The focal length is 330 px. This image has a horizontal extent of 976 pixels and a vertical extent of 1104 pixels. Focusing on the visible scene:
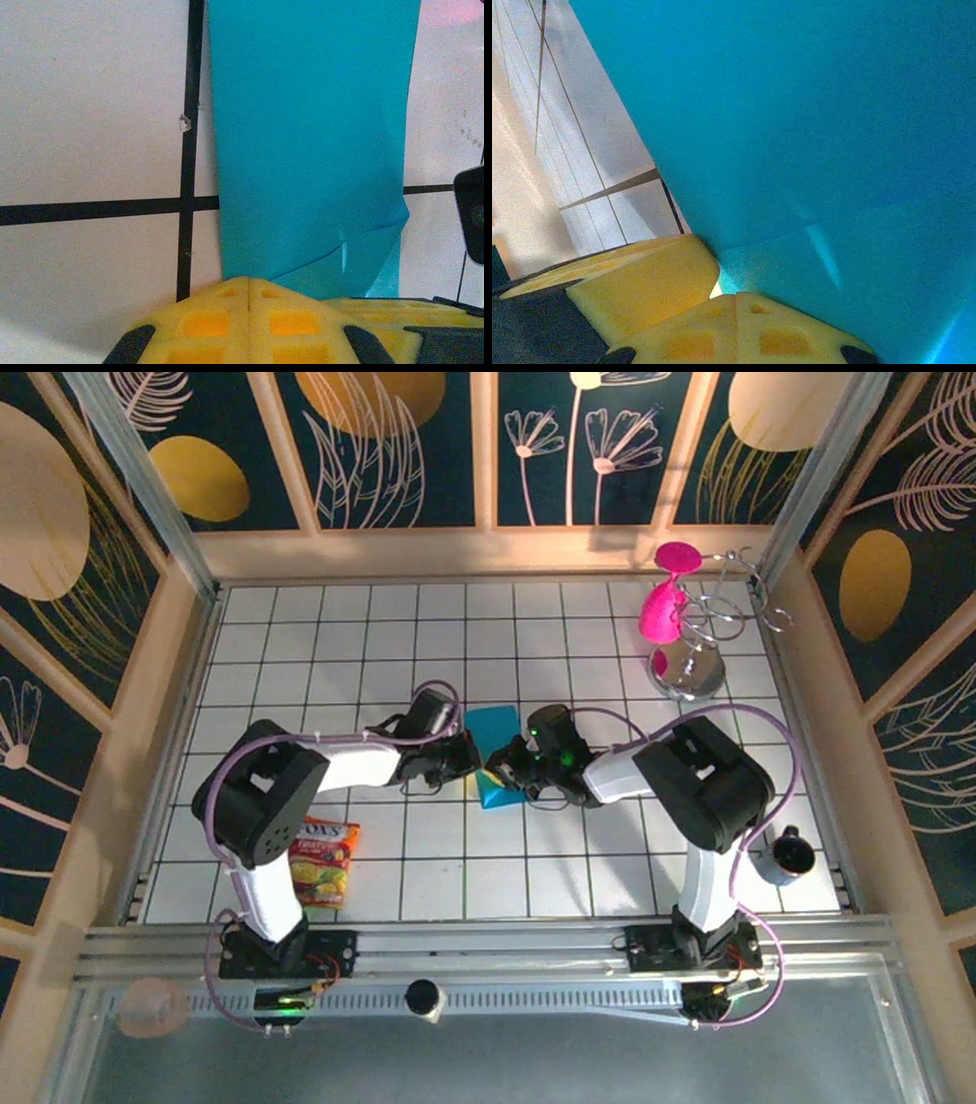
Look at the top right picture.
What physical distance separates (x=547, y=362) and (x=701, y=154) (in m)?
0.065

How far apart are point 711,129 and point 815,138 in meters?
0.029

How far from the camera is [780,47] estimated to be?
5.5 centimetres

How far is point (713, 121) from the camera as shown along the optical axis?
76mm

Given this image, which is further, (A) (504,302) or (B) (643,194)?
(B) (643,194)

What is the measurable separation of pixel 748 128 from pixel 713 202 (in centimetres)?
3.0

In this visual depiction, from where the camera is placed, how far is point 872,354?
0.195ft

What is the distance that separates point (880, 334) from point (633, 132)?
0.106 metres

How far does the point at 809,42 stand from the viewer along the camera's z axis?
5.1 centimetres

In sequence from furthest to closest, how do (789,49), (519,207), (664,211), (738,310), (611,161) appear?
(519,207)
(611,161)
(664,211)
(738,310)
(789,49)

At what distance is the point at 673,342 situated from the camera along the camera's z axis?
0.069 metres

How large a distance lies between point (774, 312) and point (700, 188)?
0.126 feet

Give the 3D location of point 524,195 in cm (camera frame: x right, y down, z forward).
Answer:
(-37.3, 2.5, 57.6)

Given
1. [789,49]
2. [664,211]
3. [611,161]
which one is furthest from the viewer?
[611,161]

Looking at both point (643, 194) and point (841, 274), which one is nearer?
point (841, 274)

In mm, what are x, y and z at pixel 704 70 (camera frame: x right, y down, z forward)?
(-6, -24, 71)

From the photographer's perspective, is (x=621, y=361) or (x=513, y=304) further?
(x=513, y=304)

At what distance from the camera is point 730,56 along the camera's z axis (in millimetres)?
64

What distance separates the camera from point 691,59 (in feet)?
0.238

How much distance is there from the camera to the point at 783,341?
0.070 metres

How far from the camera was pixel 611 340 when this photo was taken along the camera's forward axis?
79 millimetres

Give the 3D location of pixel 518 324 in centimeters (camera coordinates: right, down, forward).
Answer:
(-5.3, 3.5, 7.9)

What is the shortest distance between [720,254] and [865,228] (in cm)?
5.4
